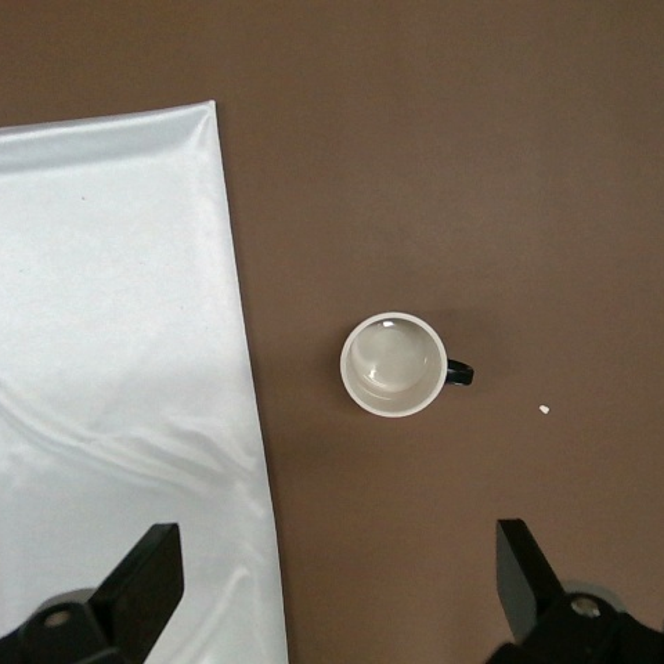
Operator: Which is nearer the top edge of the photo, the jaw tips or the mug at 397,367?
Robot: The mug at 397,367 is nearer the top of the photo than the jaw tips.
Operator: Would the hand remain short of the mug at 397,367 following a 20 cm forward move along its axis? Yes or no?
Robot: yes
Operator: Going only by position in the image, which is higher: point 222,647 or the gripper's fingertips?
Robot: The gripper's fingertips are higher in the image.
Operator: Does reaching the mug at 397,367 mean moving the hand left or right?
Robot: I'd say right.
